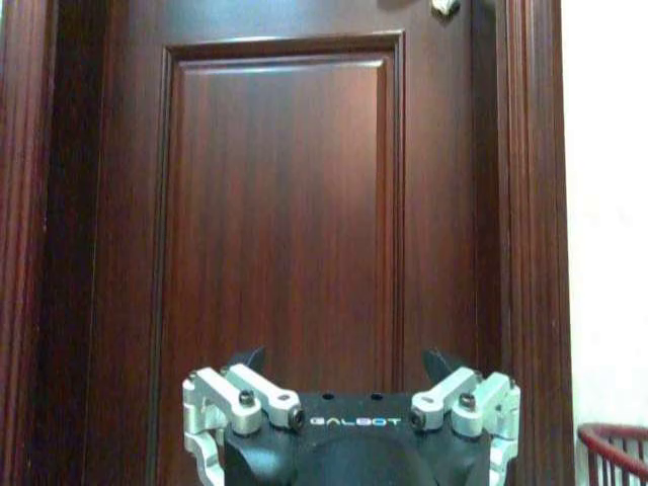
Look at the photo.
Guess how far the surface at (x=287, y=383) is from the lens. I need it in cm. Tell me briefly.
59.1 cm from the camera.
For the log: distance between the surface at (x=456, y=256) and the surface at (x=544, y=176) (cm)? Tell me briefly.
Roughly 16.2 cm.
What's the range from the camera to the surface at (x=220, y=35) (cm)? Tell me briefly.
Estimated at 63.1 cm.
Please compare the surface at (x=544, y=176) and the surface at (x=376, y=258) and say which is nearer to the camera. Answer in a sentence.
The surface at (x=544, y=176) is the nearer one.
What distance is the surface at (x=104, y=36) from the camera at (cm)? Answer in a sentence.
The depth is 62.5 cm.
